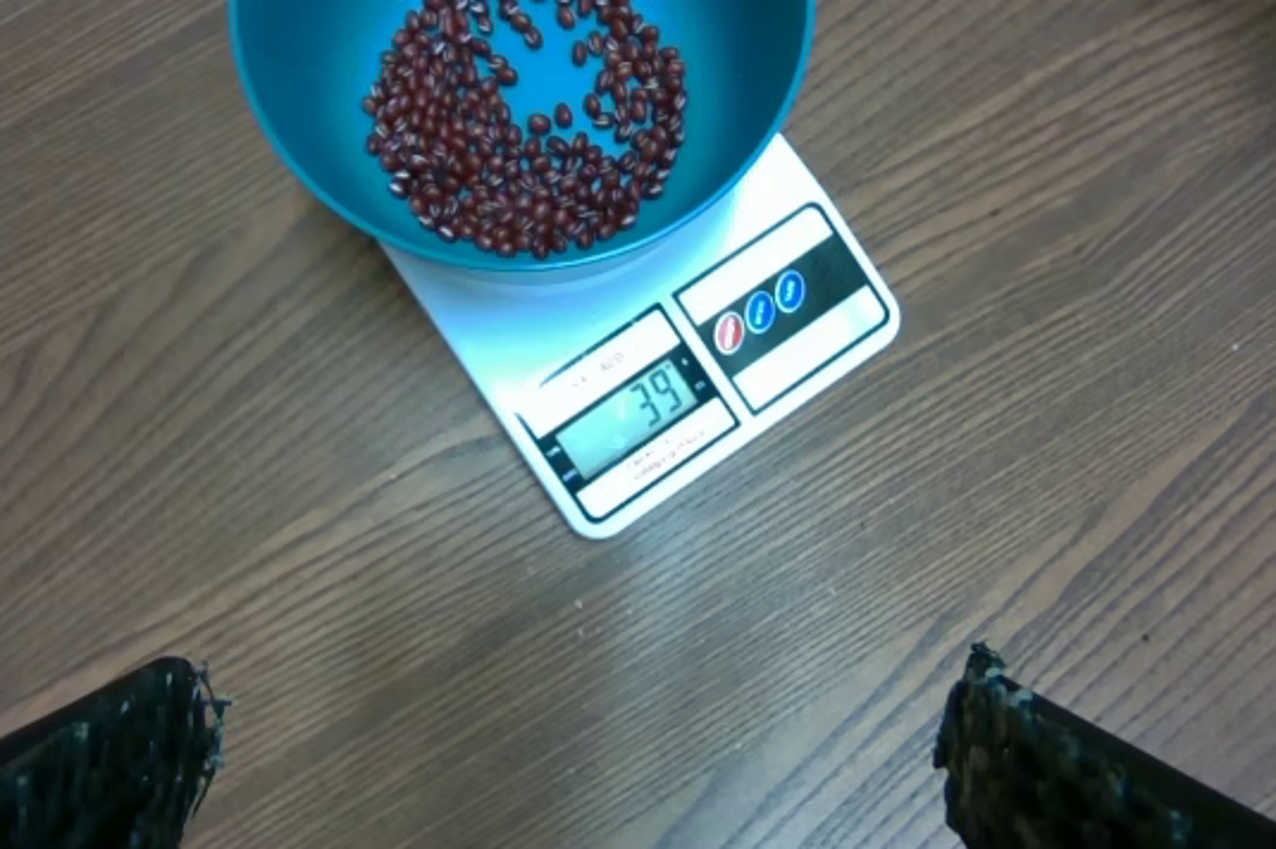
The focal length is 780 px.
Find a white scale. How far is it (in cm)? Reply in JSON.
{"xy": [642, 356], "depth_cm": 28.9}
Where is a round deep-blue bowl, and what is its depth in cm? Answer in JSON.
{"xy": [308, 44], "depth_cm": 24.9}
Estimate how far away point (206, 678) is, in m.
0.292
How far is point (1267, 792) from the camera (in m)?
0.292
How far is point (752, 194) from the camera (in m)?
0.295
